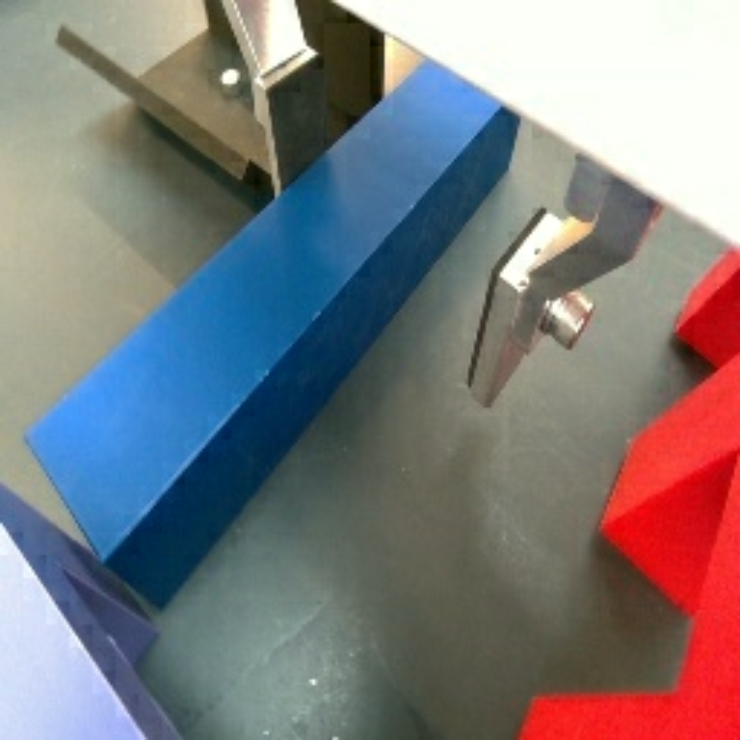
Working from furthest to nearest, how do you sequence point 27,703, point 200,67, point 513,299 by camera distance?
point 200,67 → point 513,299 → point 27,703

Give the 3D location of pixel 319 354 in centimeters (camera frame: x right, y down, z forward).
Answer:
(-1.3, -0.4, 13.8)

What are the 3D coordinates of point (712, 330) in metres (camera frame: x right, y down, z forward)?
(0.123, -0.010, 0.157)

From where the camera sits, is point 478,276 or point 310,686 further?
point 478,276

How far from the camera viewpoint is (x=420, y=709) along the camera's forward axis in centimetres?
11.8

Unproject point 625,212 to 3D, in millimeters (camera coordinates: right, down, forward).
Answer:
(49, -22, 83)

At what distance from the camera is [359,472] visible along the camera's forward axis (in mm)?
147

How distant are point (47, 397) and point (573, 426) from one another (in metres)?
0.185

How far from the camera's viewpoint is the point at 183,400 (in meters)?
0.116

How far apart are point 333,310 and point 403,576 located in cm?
6.2

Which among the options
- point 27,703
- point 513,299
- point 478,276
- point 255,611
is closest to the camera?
point 27,703

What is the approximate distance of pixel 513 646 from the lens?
125 mm

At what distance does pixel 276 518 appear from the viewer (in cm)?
14.0

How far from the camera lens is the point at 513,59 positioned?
6.7 centimetres

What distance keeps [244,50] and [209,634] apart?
13.7 centimetres

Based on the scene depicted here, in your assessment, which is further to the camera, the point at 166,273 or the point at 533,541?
the point at 166,273

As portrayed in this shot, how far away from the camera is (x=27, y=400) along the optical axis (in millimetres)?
159

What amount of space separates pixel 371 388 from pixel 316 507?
0.037 metres

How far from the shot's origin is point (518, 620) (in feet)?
0.418

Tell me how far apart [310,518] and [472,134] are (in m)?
0.116

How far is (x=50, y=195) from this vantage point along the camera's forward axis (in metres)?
0.206

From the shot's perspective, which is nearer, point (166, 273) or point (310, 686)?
point (310, 686)

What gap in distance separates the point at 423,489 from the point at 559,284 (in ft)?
0.214
